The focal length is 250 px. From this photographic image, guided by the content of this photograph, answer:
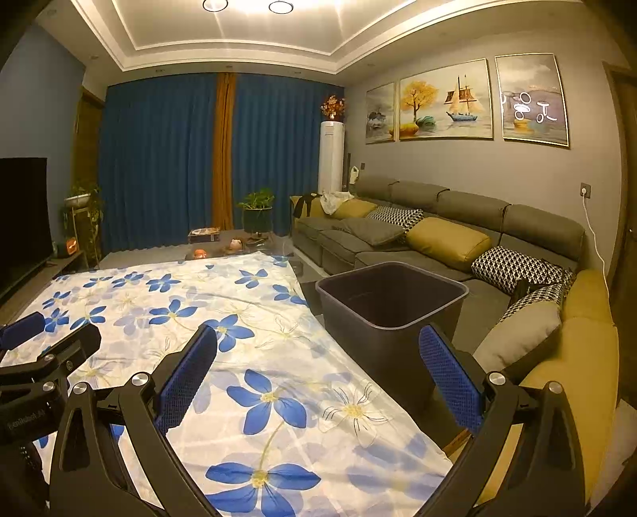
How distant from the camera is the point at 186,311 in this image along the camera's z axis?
436 millimetres

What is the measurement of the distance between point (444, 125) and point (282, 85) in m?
2.377

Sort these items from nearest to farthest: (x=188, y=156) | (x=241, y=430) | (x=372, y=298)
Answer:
(x=241, y=430) → (x=372, y=298) → (x=188, y=156)

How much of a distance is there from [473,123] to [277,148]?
256.0cm

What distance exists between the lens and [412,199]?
2.163m

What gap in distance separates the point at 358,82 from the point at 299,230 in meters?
2.455

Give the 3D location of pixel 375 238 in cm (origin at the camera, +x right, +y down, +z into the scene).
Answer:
(45.9, -17.0, 188.2)

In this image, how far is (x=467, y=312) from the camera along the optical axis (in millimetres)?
931

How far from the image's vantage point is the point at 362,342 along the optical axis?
1.149 ft

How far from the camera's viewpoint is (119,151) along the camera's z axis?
225.3 centimetres

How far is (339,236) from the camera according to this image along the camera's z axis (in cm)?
208.5

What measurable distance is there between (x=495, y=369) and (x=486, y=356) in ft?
0.169

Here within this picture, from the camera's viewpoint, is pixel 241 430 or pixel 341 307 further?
pixel 341 307

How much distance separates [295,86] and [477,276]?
11.257ft

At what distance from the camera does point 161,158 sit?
8.454ft

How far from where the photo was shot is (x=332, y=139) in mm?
3154

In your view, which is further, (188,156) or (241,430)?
(188,156)

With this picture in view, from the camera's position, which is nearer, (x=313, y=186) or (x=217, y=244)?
(x=217, y=244)

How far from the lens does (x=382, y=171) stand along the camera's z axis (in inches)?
112.66

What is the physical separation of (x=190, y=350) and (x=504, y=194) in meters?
2.115

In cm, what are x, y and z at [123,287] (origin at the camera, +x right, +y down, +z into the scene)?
(-49.5, 7.1, 48.6)

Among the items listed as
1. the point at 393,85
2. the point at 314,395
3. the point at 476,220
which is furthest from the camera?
the point at 393,85

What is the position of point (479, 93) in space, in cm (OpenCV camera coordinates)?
(139.9, -143.2, 138.7)
